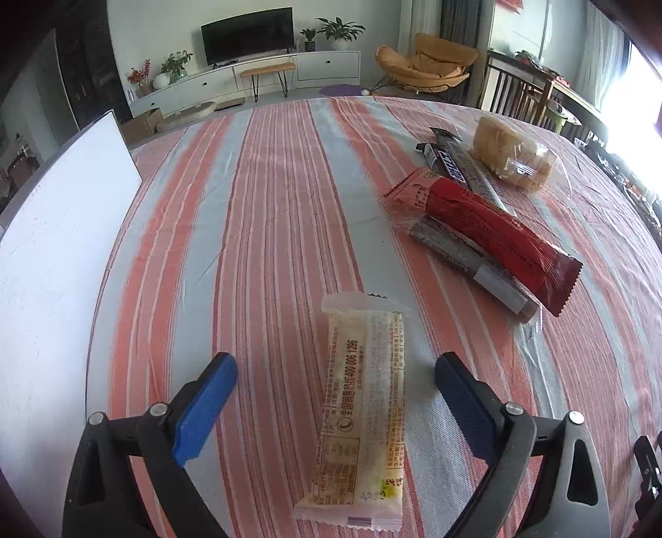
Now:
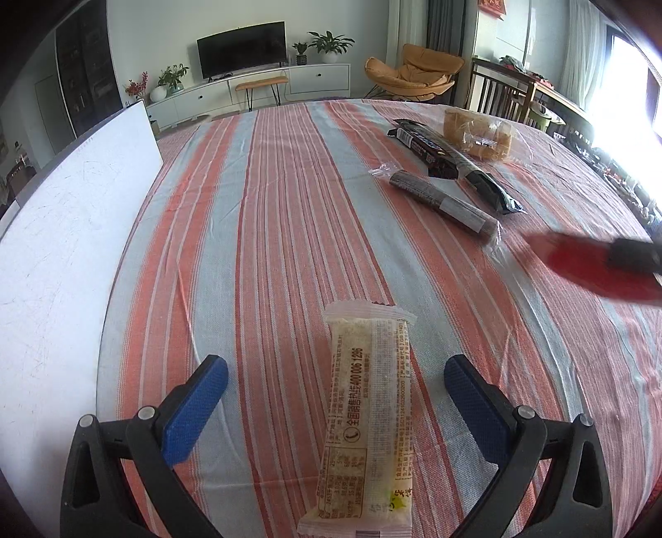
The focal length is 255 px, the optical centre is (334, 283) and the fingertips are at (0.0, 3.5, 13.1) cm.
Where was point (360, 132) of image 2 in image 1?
[371, 145]
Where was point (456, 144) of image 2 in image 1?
[488, 167]
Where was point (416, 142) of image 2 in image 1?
[439, 164]
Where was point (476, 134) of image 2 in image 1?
[520, 161]
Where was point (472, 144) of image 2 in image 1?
[512, 172]
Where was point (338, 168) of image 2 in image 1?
[342, 204]
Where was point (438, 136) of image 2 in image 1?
[468, 155]
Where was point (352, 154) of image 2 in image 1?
[360, 181]
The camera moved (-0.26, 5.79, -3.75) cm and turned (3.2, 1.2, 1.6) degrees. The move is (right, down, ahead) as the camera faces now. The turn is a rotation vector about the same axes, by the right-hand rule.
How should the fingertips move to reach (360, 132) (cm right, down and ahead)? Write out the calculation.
Same point in image 1: (371, 145)
Lens distortion: too large to triangulate
Depth: about 26.8 cm
Right of the camera: about 3.1 cm
Down from the camera: about -18.2 cm
Offset = (right, down, depth) - fingertips = (3.1, -18.2, 26.8) - (0.0, 3.5, 13.1) = (3.1, -21.7, 13.7) cm
Would closing now pinch that exact spot? no
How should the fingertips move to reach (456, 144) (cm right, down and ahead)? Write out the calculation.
Same point in image 1: (488, 167)
Lens distortion: too large to triangulate
Depth: about 23.6 cm
Right of the camera: about 14.0 cm
Down from the camera: about -15.9 cm
Offset = (right, down, depth) - fingertips = (14.0, -15.9, 23.6) - (0.0, 3.5, 13.1) = (14.0, -19.4, 10.5) cm
Would closing now pinch that exact spot? no
